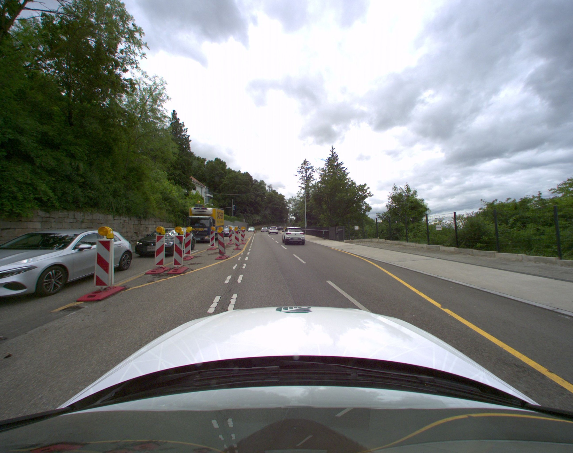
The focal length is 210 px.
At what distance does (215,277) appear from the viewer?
21.7 feet

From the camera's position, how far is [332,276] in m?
6.67

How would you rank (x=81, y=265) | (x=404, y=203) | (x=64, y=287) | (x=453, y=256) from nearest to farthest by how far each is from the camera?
(x=64, y=287) → (x=81, y=265) → (x=453, y=256) → (x=404, y=203)

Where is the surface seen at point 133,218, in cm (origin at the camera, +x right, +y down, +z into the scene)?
(-1108, -47, 1509)

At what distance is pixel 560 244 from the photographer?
8.87 m

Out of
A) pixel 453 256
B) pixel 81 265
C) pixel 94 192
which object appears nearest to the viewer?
pixel 81 265

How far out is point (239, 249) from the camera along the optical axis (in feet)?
47.6

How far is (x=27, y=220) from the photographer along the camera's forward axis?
26.8 feet

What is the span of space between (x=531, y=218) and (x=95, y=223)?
23.5 metres

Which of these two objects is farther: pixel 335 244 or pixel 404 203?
pixel 404 203

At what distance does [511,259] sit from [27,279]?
1541 cm

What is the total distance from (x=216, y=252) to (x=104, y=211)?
6.84m

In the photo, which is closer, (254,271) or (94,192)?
(254,271)

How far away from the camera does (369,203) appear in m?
26.1

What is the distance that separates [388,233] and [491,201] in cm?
833

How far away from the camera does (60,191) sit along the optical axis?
9436 millimetres

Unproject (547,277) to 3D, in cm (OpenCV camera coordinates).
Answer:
(718, 145, 598)

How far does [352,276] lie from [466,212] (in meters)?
10.6

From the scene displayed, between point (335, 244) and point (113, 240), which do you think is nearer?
point (113, 240)

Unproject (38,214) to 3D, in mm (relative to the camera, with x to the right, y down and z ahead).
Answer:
(-10072, -445, 8564)

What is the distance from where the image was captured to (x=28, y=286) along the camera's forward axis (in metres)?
4.41

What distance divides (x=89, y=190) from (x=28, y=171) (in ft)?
10.7

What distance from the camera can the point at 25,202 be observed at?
785 cm
